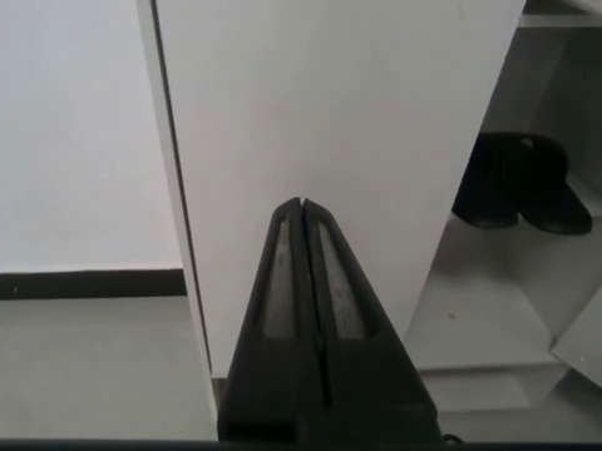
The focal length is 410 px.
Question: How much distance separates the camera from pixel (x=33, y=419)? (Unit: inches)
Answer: Close to 23.2in.

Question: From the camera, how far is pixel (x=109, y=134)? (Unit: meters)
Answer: Around 0.569m.

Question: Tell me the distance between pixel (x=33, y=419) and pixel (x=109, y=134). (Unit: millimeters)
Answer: Around 446mm, point to point.

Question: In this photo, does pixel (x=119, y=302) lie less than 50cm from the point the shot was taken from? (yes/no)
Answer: no

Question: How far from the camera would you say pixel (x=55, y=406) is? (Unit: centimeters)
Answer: Close to 60.3cm.

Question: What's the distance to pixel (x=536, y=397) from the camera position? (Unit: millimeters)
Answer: Pixel (x=536, y=397) sits about 632mm away.

